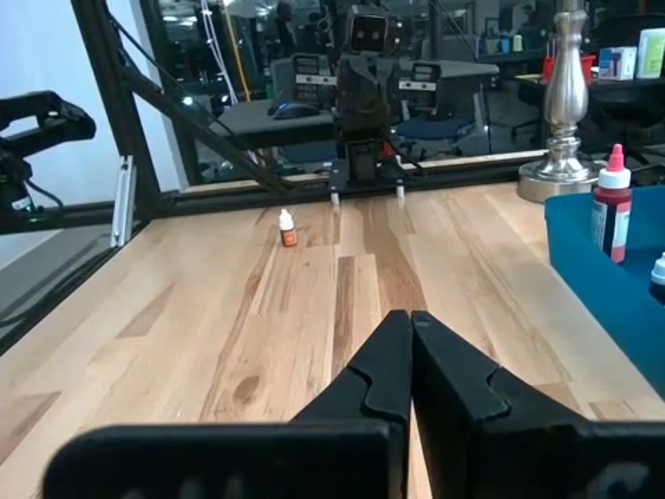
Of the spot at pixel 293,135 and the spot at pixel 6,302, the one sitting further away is the spot at pixel 293,135.
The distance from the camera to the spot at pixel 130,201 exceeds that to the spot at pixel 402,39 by 7.1 inches.
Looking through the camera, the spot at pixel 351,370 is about 2.9 inches away.
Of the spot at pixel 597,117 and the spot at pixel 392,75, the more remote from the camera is the spot at pixel 597,117.
